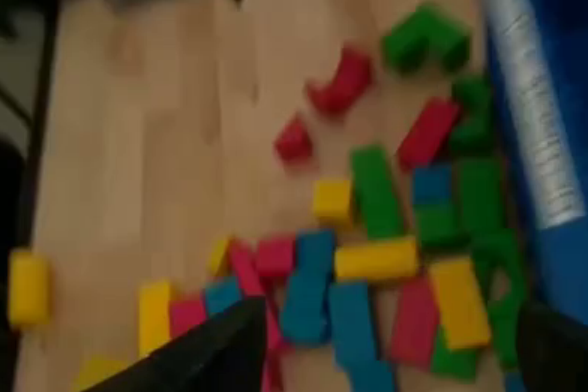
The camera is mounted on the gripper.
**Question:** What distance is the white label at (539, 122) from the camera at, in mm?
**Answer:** About 186 millimeters from the camera.

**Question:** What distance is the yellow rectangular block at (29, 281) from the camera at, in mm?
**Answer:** About 427 millimeters from the camera.

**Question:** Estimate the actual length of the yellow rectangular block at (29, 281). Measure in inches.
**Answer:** Roughly 2.7 inches at its longest.

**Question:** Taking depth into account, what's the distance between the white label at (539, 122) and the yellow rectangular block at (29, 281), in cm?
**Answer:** Just about 43.6 centimeters.

